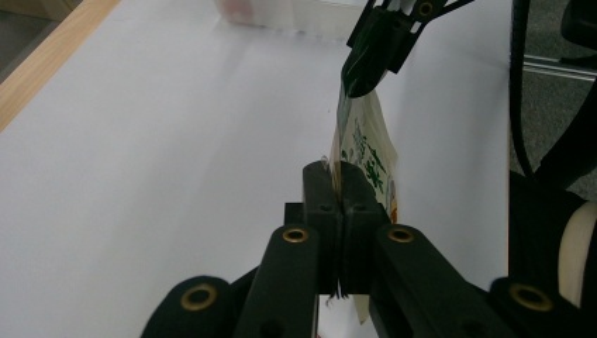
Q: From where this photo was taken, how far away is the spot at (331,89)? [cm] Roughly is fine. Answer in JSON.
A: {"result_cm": 32}
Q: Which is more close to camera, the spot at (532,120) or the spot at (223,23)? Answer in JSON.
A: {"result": "spot at (223,23)"}
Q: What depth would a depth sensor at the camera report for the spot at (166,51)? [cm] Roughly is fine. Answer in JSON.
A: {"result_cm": 36}
